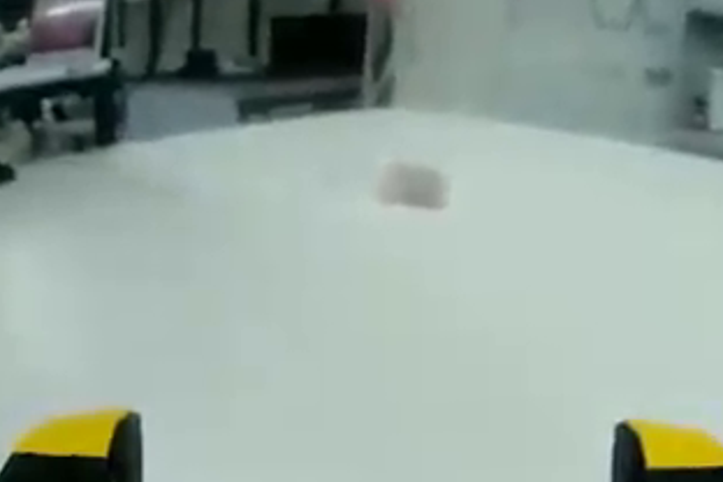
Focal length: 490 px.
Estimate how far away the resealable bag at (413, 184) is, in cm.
50.4
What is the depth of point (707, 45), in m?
2.032
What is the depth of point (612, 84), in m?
2.423
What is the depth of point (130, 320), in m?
0.246
